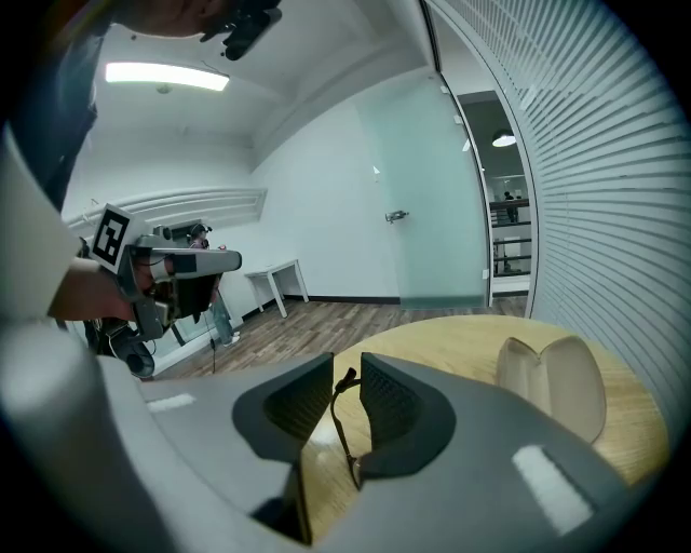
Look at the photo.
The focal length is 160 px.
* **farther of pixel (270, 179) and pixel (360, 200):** pixel (270, 179)
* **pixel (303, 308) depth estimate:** 2.37 m
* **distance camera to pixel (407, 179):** 1.32 m
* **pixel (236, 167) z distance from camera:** 2.22 m
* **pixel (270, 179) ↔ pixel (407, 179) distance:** 2.05 m
